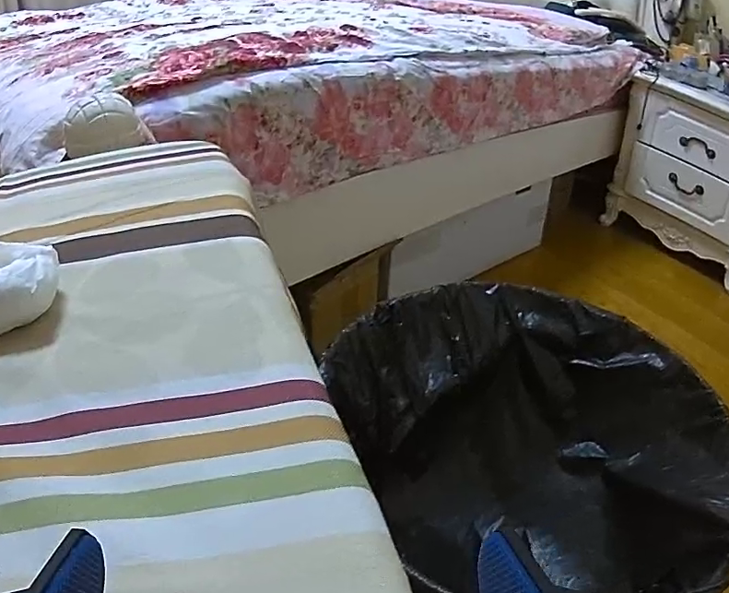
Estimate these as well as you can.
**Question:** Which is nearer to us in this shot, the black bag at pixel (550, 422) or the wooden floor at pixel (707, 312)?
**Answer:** The black bag.

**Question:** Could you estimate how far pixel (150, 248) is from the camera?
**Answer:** 29.6 cm.

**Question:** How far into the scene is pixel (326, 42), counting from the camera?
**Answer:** 91.5 cm.

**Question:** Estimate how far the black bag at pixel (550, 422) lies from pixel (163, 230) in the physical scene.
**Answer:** 29.6 cm.

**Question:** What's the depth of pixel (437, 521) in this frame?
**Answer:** 37.2 cm.

